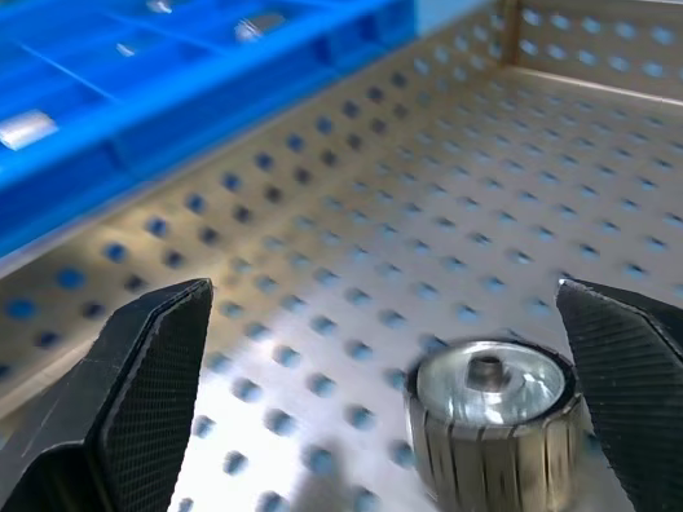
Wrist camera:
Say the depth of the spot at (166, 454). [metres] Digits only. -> 0.073
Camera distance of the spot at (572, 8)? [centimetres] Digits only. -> 23.6
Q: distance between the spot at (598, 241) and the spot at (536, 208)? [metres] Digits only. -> 0.025
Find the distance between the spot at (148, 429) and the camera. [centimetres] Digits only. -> 6.7
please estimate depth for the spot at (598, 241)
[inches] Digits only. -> 6.8
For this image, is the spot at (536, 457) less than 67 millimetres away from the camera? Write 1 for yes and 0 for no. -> 0
